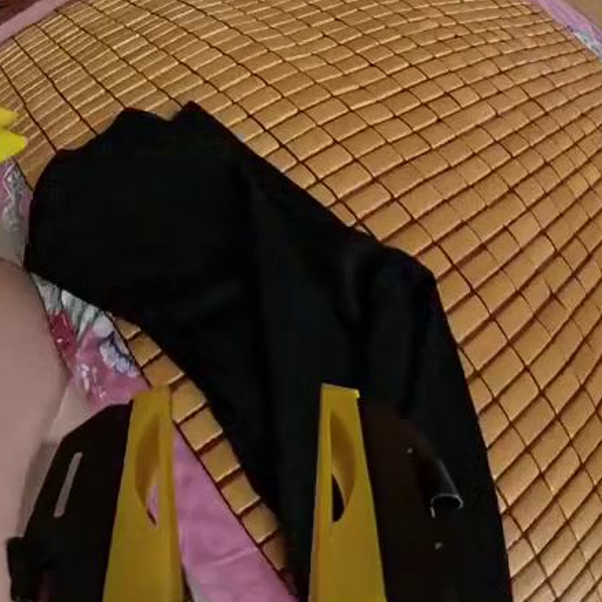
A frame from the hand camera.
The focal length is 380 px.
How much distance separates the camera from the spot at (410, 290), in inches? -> About 11.1 inches
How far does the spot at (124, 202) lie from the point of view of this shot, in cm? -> About 30.5 centimeters
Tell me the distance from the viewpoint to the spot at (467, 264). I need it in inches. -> About 12.4 inches
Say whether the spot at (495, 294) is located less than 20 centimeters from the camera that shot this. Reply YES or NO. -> NO
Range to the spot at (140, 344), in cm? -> About 27.0 centimeters
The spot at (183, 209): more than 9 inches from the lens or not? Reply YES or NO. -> YES
